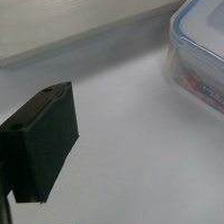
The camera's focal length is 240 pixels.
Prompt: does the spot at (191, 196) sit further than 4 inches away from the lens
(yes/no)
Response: yes

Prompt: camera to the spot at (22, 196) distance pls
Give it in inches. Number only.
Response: 3.2

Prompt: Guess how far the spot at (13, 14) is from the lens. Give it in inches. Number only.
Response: 10.0

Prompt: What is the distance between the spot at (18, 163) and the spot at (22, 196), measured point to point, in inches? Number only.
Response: 0.5

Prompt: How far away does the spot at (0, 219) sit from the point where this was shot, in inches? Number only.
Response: 2.1

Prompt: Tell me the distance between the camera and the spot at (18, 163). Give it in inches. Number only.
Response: 3.1

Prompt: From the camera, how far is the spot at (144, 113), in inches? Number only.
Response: 8.8

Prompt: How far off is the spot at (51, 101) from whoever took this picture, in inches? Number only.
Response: 3.6

